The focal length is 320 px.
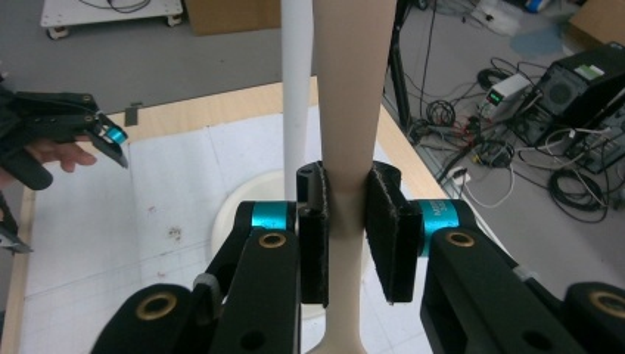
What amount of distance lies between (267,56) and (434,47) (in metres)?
1.001

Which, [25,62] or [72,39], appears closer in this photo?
[25,62]

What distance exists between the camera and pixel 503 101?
1.431 m

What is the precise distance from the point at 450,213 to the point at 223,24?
1.945 meters

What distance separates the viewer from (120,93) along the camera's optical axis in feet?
4.841

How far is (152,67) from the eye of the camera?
159.0 centimetres

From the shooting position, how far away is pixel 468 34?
202.6 centimetres

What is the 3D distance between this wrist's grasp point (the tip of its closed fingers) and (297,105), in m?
0.131

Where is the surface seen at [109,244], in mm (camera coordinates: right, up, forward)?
(-258, -87, 406)

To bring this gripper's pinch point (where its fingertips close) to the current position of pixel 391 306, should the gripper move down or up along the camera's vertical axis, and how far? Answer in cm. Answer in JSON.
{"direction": "down", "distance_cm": 15.1}

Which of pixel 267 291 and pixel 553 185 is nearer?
pixel 267 291

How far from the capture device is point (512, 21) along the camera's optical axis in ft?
6.973

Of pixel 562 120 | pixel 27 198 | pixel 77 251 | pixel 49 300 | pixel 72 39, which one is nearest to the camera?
pixel 49 300

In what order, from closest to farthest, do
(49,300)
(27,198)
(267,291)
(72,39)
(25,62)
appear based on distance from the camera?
(267,291)
(49,300)
(27,198)
(25,62)
(72,39)

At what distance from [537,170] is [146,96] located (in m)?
1.796

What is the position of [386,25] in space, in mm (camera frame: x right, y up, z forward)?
(17, 34, 71)

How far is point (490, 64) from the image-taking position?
1854 millimetres

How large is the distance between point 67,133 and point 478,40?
2.272 m

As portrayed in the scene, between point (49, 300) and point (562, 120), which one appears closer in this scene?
point (49, 300)

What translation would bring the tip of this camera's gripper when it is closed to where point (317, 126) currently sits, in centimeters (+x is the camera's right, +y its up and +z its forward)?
(0.0, 9.3, 43.8)

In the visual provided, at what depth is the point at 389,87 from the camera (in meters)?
1.632

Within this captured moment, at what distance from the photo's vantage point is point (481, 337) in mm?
46

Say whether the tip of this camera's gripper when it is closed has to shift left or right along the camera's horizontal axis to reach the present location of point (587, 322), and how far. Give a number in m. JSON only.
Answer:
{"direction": "right", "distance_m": 0.033}

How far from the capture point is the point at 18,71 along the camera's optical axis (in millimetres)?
1503

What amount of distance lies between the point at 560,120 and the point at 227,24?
1.674 m

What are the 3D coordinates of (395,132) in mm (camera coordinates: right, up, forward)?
(148, 79, 569)

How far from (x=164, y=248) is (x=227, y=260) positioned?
0.388 m
